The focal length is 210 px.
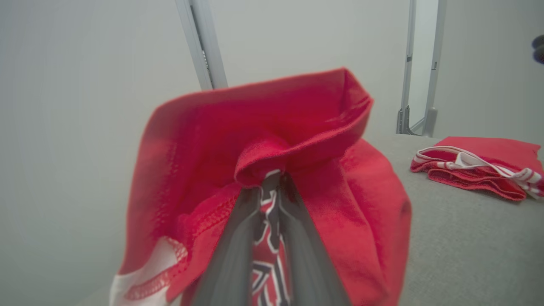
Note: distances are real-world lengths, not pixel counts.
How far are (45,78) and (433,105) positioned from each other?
1408mm

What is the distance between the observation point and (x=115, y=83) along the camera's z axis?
16.56 inches

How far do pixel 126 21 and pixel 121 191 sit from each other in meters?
0.362

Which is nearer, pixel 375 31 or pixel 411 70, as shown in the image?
pixel 375 31

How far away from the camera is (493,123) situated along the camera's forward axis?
2.763 feet

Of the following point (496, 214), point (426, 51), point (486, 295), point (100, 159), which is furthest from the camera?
point (426, 51)

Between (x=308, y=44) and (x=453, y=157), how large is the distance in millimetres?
530

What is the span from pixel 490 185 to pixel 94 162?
0.696 metres

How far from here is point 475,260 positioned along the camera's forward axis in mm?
206

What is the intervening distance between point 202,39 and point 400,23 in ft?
3.070

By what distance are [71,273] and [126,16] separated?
0.564 m

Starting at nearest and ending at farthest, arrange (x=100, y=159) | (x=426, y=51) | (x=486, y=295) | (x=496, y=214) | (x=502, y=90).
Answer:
(x=486, y=295) < (x=496, y=214) < (x=100, y=159) < (x=502, y=90) < (x=426, y=51)

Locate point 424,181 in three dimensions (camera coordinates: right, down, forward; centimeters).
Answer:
(25.2, 5.4, 34.0)

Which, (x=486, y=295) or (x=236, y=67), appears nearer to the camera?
(x=486, y=295)

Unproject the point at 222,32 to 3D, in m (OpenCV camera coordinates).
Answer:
(-0.122, -0.294, 0.525)

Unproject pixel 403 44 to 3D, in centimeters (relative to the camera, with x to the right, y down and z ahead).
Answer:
(64.2, -50.8, 100.0)

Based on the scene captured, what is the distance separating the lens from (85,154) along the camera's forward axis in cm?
41.7

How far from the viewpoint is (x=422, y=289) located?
192mm

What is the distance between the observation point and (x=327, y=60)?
74.9 centimetres

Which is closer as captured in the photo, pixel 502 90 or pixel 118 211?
pixel 118 211

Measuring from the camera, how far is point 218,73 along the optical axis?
54.7cm

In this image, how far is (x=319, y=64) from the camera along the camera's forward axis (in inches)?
28.82

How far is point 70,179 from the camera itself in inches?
16.16
